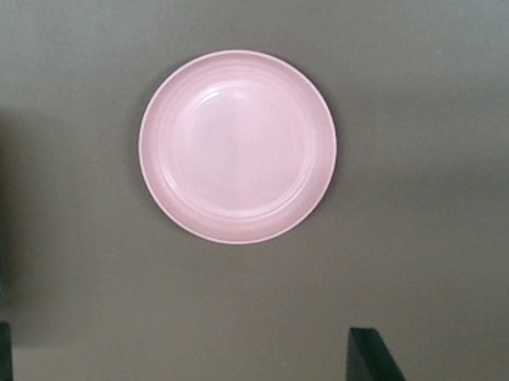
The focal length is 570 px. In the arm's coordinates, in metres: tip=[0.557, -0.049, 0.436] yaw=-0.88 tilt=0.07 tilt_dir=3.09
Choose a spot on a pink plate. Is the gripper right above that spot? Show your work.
Pink plate: at (237, 147)
Going straight down, the gripper lands at: (225, 145)
Gap right in the image ≈ 0.012 m
Gap up in the image ≈ -0.002 m
Image right, in the arm's axes = (cos(yaw), sin(yaw)) = (cos(-0.88), sin(-0.88)) = (0.637, -0.771)
Image up, in the arm's axes = (-sin(yaw), cos(yaw)) = (0.771, 0.637)
Move = gap right × image right + gap up × image up = 0.012 × (0.637, -0.771) + (-0.002) × (0.771, 0.637) = (0.006, -0.011) m
New position = tip + move = (0.557, -0.049) + (0.006, -0.011) = (0.563, -0.060) m
Length of the move = √(0.006² + (-0.011)²) = 0.013 m
Lined up (within 0.02 m)? 0.013 < 0.02, so yes
